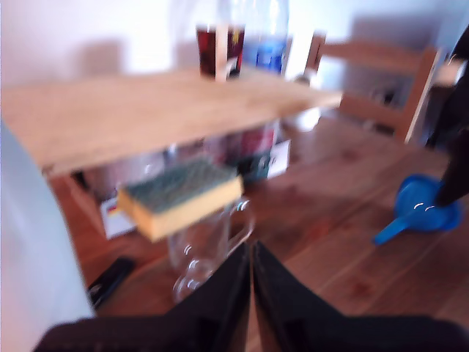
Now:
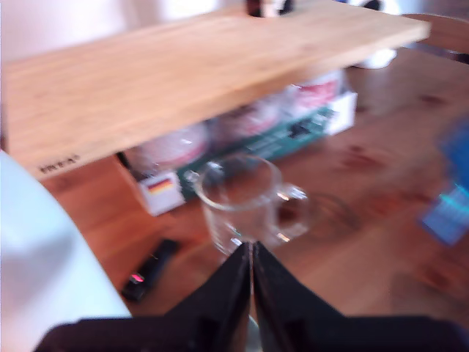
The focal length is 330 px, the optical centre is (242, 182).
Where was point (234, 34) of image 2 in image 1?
[191, 88]
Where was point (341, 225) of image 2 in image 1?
[282, 246]
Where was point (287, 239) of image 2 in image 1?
hidden
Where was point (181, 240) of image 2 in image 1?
[136, 261]
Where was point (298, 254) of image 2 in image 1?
hidden
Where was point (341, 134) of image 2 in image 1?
[279, 177]
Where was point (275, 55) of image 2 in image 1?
[226, 104]
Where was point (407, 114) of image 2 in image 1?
[331, 165]
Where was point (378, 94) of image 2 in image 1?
[308, 149]
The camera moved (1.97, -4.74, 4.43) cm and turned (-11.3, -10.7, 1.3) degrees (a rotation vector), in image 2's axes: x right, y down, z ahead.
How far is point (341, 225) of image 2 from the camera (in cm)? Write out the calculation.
Match in image 1: (282, 246)
Lens distortion: small
Without the rotation = (282, 246) rotated by (11.3, 10.7, -1.3) degrees = (346, 180)
Shift in y = 180 - 225 = -45 px
Pixels from centre = 180 - 182 = -2 px
Depth = (focal length * move down - pixels from centre * move ahead) / shift = (330 * (-4.74) - (-2) * 4.43) / (-45) = (-1564.2 - (-8.86)) / (-45) = -1555.34 / (-45) = 34.6 cm
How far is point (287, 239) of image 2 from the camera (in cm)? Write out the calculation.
Match in image 1: hidden, so can't triangulate
Depth ≈ 33.8 cm
